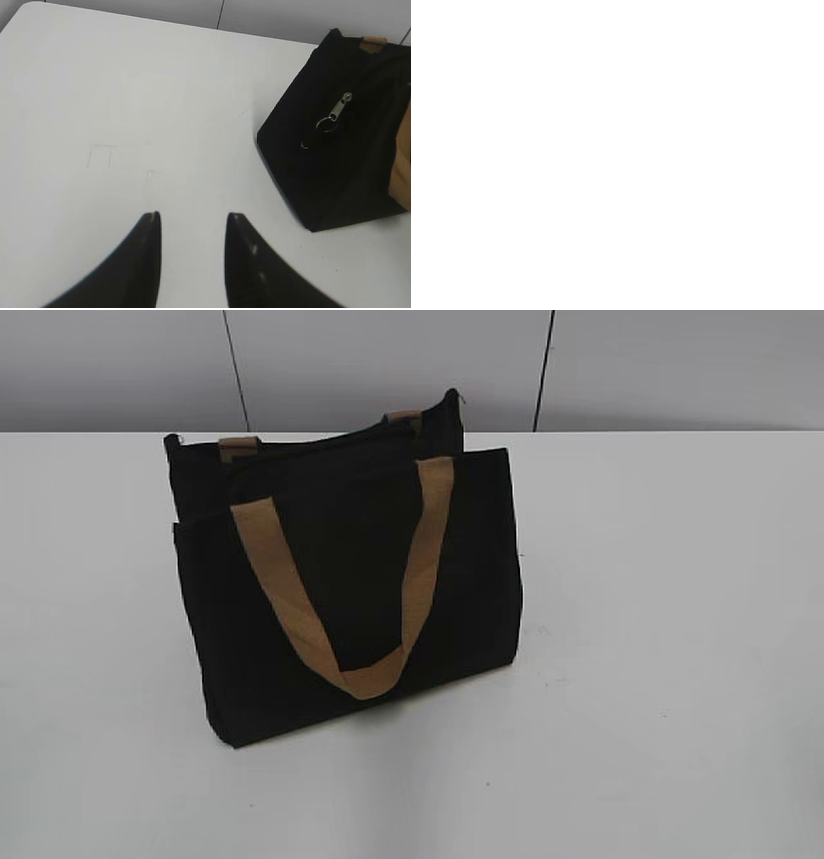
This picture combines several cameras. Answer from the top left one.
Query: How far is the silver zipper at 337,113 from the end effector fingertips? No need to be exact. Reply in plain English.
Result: The silver zipper at 337,113 is 0.29 meters away.
